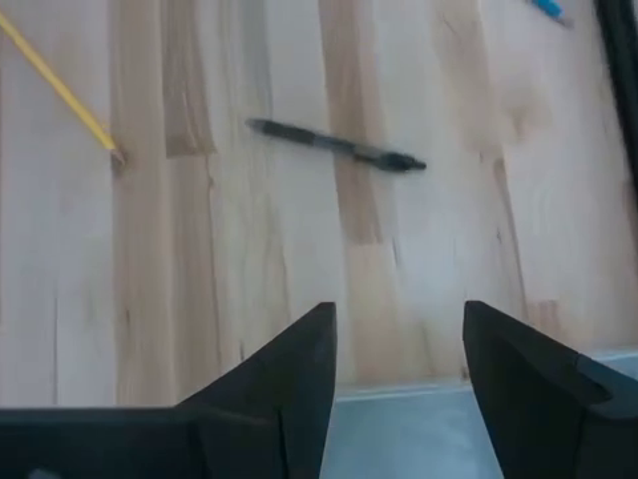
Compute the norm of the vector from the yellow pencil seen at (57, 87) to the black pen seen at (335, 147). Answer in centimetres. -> Approximately 23.1 cm.
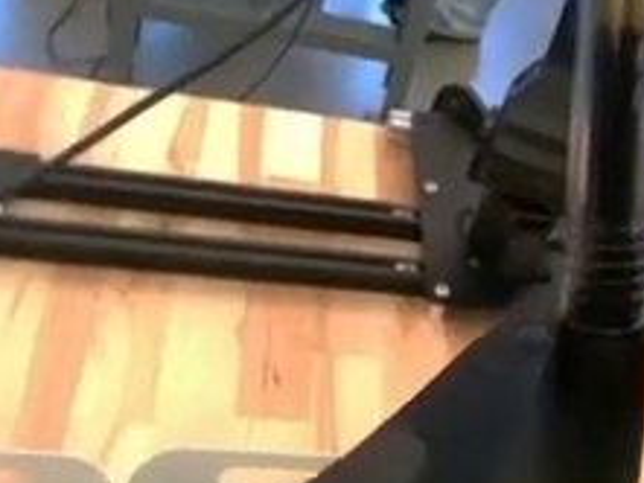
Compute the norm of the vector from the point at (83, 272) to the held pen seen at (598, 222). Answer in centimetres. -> Approximately 57.5 cm.
